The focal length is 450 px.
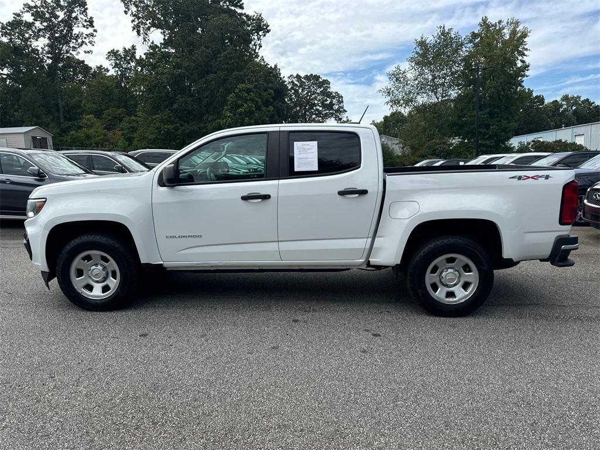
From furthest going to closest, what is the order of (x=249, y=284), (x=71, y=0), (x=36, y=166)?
(x=71, y=0) → (x=36, y=166) → (x=249, y=284)

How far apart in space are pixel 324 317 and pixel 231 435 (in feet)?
6.84

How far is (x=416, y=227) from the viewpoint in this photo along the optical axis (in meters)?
4.57

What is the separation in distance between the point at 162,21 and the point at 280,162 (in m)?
45.5

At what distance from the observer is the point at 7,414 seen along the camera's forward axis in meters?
2.93

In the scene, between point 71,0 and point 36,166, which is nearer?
point 36,166

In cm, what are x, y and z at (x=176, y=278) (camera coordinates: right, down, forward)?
(-171, 74, 624)

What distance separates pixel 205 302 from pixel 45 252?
1765mm

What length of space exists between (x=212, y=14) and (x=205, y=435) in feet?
154

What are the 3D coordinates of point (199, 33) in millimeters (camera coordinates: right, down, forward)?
(-9462, -18068, 42312)

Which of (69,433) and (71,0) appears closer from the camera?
(69,433)

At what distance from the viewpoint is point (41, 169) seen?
377 inches

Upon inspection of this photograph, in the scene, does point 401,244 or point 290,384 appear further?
point 401,244

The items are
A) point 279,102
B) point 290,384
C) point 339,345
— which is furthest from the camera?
point 279,102

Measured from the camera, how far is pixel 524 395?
10.3ft

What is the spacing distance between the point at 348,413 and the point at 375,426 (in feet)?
0.67

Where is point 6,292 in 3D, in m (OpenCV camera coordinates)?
(-3.64, 0.83, 5.57)

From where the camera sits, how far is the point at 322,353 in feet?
12.5

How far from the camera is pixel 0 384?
331cm

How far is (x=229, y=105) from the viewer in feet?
130

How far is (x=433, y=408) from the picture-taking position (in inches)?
118

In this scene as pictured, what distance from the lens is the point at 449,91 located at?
40594 millimetres

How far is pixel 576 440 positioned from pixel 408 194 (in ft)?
8.16
